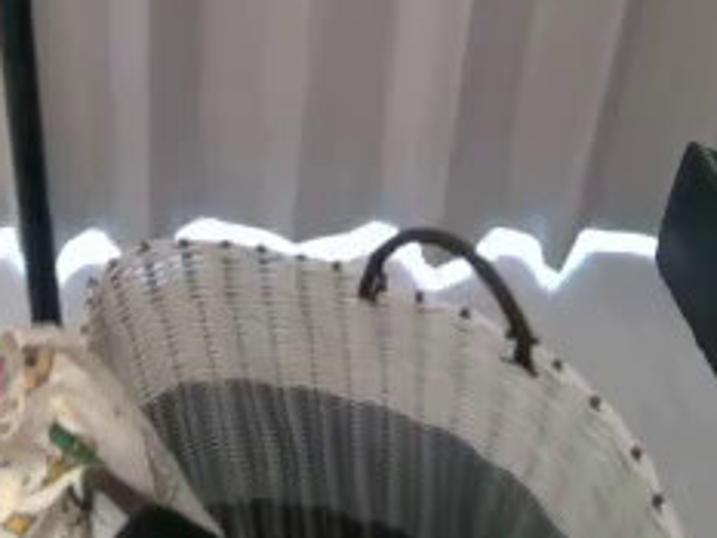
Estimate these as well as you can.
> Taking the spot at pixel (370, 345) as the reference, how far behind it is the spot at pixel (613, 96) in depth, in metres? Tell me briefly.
Looks like 0.59 m.
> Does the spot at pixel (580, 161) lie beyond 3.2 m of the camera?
no
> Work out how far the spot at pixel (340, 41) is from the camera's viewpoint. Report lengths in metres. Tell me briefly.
Roughly 1.32 m.
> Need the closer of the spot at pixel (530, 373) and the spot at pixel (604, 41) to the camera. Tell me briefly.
the spot at pixel (530, 373)
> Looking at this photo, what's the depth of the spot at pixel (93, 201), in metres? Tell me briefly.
Somewhere near 1.41 m.
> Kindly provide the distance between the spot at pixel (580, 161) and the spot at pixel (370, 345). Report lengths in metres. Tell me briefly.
0.75 m
